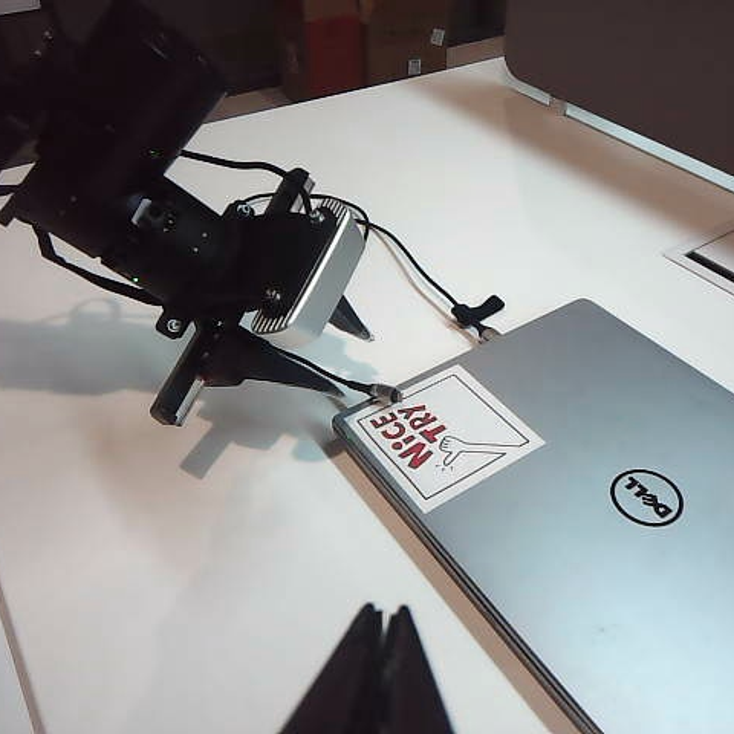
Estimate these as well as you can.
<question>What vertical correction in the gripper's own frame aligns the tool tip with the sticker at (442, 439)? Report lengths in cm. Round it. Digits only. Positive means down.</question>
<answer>18</answer>
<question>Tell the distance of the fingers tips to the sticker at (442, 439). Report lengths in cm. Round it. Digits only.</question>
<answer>33</answer>
